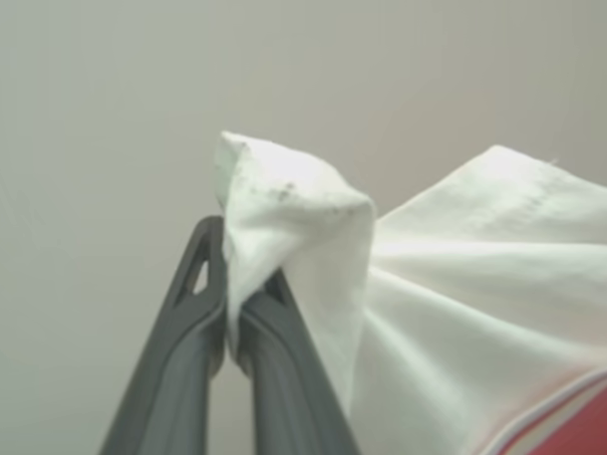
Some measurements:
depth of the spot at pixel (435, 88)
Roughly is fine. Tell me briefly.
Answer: The spot at pixel (435, 88) lies at roughly 39 cm from the camera.
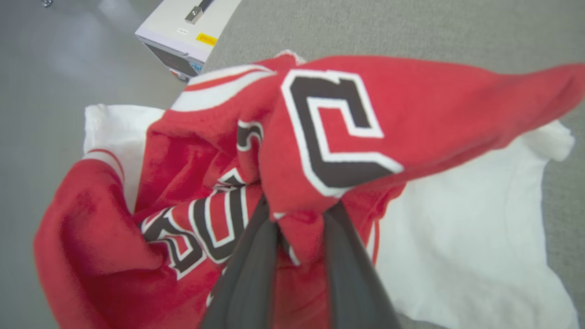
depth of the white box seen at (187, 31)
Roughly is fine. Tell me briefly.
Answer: The white box seen at (187, 31) lies at roughly 48 cm from the camera.
